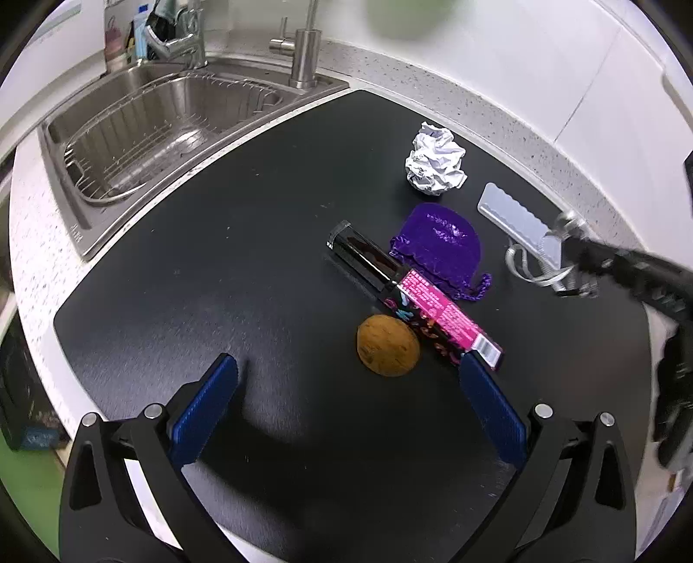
Input: Which is nearer to us in this shot, the point at (505, 270) or the pink label at (416, 297)?
Output: the pink label at (416, 297)
Input: How far off is the steel sink at (143, 126) from whoever took this picture (cm)?
Output: 33.1 cm
Input: I'd like the distance from the camera to the small fruit at (389, 345). Measure in cm.
Output: 13.1 cm
Input: Is the point at (330, 101) nearer the camera than the point at (319, 138), or is it the reverse?
Output: the point at (319, 138)
Input: Which is the far one, the point at (299, 318) or the point at (345, 452)?
Output: the point at (299, 318)
